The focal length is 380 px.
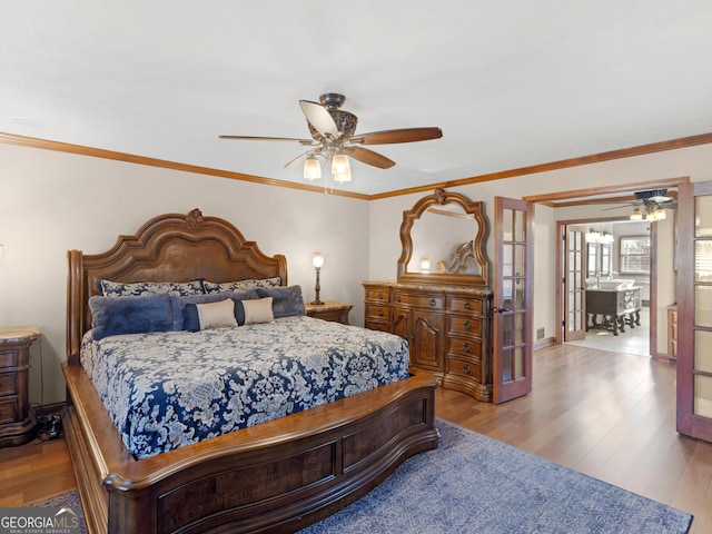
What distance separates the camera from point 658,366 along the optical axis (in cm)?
509

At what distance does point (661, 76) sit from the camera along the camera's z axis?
2090 mm

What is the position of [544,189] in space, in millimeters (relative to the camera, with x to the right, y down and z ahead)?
(1982, -812, 3961)

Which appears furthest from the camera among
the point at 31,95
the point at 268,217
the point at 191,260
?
the point at 268,217

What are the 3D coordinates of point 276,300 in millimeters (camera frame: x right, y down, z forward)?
(-835, 356, 3955)

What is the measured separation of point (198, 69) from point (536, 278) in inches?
222

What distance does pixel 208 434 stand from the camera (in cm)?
193

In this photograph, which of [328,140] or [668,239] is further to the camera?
[668,239]

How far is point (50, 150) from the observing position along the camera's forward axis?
335cm

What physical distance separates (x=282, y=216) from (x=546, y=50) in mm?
3598

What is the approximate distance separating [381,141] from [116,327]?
2.53 metres

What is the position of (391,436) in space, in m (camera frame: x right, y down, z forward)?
(0.24, 1.15, 2.56)

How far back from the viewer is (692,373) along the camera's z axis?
9.99 ft

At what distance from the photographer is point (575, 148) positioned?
3373 mm

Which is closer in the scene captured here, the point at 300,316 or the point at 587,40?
the point at 587,40

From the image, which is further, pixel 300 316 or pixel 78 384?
pixel 300 316

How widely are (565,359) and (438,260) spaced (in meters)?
2.50

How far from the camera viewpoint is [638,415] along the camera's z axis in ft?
11.4

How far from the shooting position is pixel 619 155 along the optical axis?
3.40m

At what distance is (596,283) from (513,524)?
8415mm

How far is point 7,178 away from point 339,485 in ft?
11.9

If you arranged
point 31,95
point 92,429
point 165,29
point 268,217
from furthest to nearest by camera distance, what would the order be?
point 268,217, point 31,95, point 92,429, point 165,29

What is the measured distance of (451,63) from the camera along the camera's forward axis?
1968 millimetres
